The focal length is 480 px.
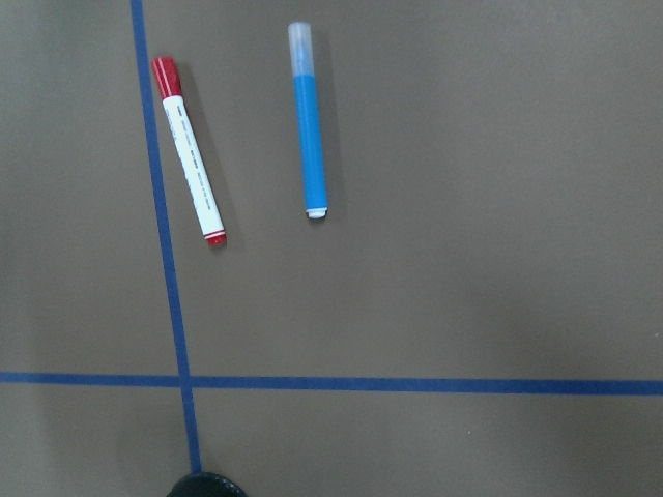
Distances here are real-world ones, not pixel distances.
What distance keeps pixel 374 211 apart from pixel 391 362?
10.8cm

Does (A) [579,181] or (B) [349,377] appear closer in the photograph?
(A) [579,181]

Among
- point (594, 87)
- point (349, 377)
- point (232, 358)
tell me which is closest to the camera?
point (594, 87)

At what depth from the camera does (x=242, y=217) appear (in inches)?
14.08

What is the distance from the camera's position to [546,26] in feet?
0.96

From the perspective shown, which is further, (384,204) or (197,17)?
(197,17)

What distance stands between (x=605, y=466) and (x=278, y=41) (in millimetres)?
361

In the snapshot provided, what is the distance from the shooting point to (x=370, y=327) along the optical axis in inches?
13.41

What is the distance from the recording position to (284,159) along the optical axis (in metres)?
0.34

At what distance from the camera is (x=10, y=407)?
17.15 inches

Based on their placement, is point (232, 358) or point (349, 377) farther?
point (232, 358)

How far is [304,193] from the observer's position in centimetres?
34.3

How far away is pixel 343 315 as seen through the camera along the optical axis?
1.132ft

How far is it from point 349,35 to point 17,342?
386 mm

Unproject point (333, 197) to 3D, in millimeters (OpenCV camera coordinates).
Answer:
(1, -35, 339)

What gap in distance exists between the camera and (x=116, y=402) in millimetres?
404

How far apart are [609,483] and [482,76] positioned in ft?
0.91

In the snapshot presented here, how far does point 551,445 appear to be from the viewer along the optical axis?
317mm

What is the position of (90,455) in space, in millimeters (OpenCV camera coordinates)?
(-211, 183, 417)

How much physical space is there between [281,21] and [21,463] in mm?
451

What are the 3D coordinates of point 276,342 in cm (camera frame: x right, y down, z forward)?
(-4.2, 7.2, 36.1)

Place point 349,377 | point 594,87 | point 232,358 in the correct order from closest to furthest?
point 594,87, point 349,377, point 232,358

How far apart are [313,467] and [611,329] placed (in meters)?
0.23
